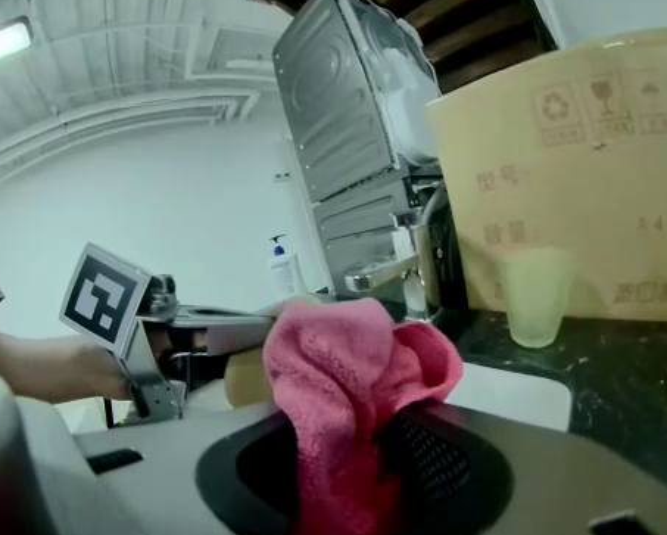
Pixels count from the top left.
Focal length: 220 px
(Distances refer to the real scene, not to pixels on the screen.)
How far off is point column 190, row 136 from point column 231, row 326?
256.8cm

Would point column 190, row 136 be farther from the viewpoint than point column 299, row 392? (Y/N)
Y

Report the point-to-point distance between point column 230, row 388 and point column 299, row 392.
14.9cm

